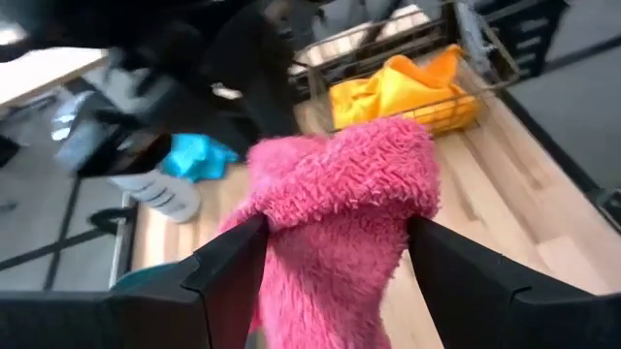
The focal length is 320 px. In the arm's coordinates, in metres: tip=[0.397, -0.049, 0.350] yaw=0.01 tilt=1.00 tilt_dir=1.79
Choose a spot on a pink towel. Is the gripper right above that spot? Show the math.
Pink towel: pixel (342, 185)
Spot straight below the gripper: (341, 232)
Error right in the image ~ 0.004 m
Error up in the image ~ 0.007 m
Image right, in the arm's axes = (cos(yaw), sin(yaw)) = (cos(0.01), sin(0.01)) = (1.000, 0.010)
Image up, in the arm's axes = (-sin(yaw), cos(yaw)) = (-0.010, 1.000)
Move = error right * image right + error up * image up = 0.004 * (1.000, 0.010) + 0.007 * (-0.010, 1.000) = (0.004, 0.007) m
Target = tip + move = (0.397, -0.049) + (0.004, 0.007) = (0.401, -0.042) m
Length of the move = sqrt(0.004**2 + 0.007**2) = 0.008 m
Lined up (within 0.02 m)? 0.008 < 0.02, so yes
